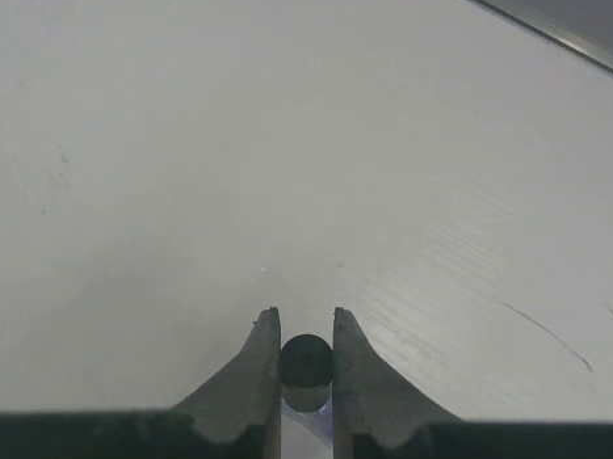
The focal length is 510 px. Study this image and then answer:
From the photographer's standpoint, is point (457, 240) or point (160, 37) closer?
point (457, 240)

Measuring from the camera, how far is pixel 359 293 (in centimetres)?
23.5

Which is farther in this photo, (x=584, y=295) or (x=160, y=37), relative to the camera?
(x=160, y=37)

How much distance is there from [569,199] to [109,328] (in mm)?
226

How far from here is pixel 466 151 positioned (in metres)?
0.26

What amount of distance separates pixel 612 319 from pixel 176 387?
0.20 metres

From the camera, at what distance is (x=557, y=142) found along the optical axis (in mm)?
255

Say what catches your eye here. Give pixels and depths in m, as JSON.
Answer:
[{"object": "dark cap", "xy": [305, 362], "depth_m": 0.114}]

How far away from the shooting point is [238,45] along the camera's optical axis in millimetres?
278

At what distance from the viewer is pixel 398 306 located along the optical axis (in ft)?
0.76

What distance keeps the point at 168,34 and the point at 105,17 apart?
0.122ft

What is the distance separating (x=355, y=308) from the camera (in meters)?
0.23

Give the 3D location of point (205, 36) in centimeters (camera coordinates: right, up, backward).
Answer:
(-5.4, 10.3, -28.1)

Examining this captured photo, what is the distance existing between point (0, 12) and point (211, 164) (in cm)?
15.3

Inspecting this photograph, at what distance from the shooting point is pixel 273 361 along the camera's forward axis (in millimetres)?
104

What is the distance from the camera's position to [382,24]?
279 mm

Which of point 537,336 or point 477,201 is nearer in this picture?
point 537,336

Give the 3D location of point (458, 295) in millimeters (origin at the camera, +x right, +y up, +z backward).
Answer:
(70, -31, -233)
